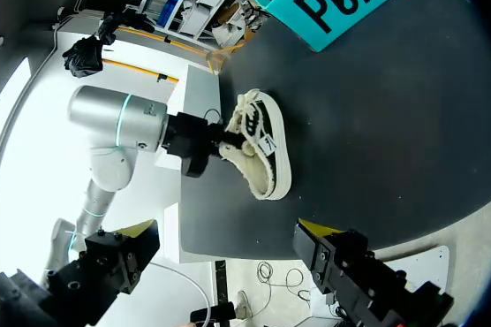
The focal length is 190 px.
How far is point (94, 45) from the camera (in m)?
1.008
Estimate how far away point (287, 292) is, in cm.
101.2
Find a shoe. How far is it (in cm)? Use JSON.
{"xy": [263, 160], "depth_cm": 32.1}
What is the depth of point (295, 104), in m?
0.359
